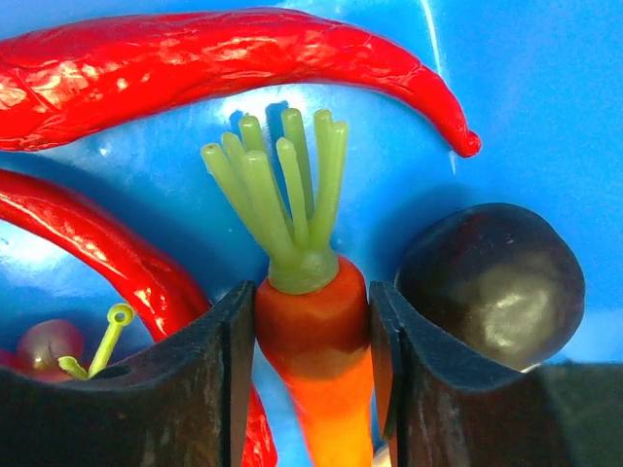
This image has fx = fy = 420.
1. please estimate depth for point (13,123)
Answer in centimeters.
about 10.0 centimeters
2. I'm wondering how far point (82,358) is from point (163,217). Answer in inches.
about 2.0 inches
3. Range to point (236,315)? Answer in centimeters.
about 11.1 centimeters
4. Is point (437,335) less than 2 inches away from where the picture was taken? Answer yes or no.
no
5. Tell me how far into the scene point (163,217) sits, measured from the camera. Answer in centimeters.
about 14.3 centimeters
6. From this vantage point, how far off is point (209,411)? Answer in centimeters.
about 6.8 centimeters
